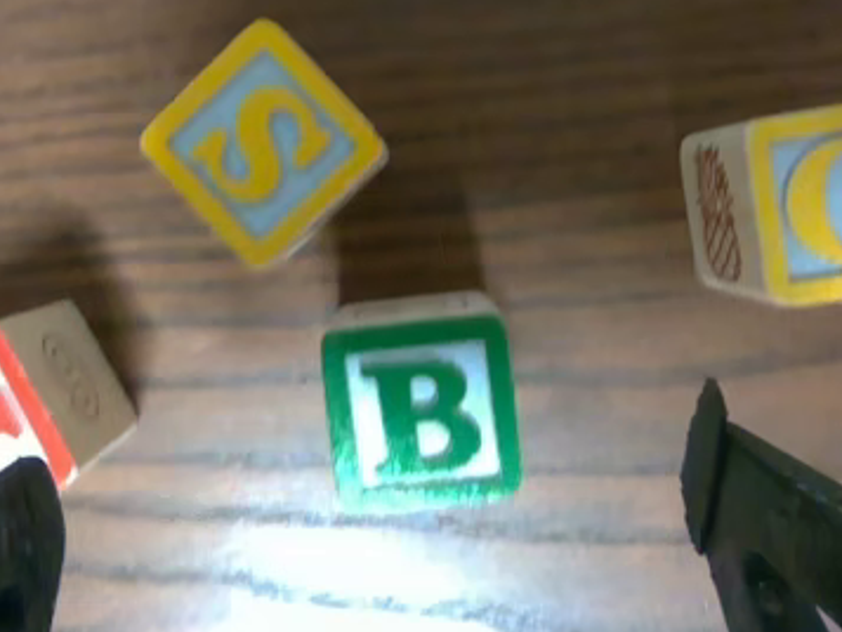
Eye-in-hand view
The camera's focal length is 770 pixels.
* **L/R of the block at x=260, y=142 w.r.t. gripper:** left
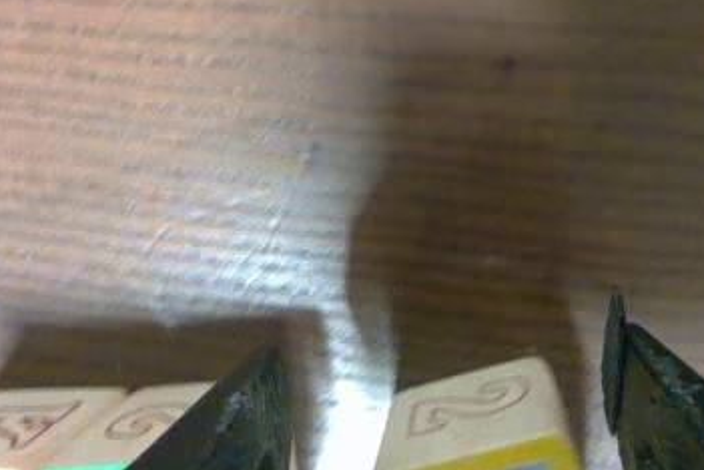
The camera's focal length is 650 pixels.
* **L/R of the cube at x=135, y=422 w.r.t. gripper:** left
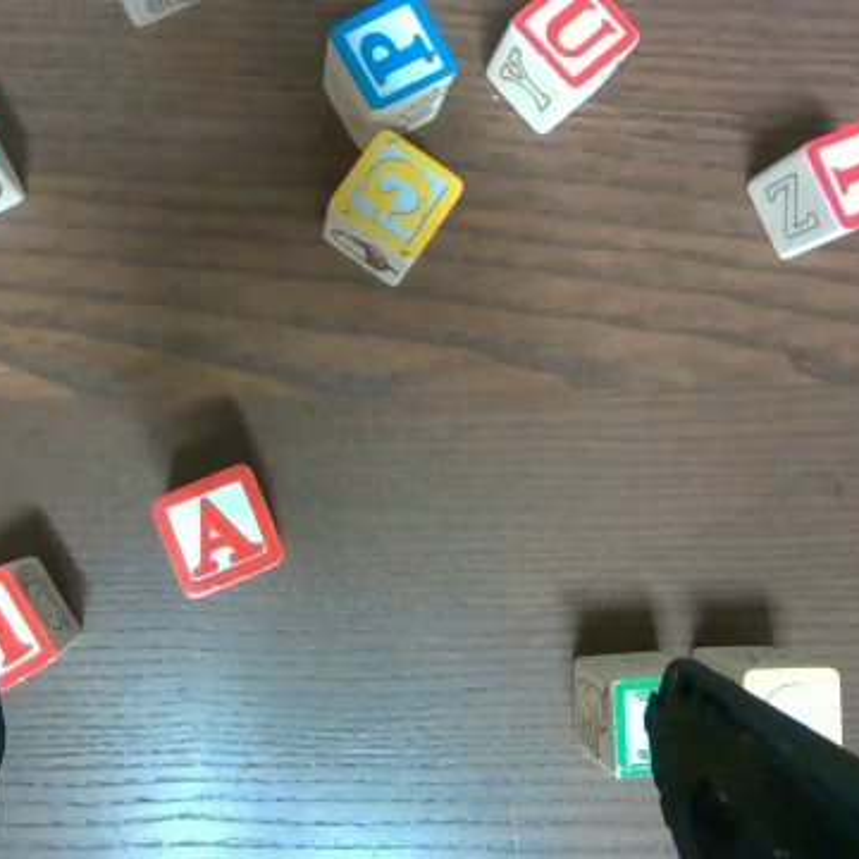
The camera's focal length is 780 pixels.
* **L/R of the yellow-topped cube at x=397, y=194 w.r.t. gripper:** right
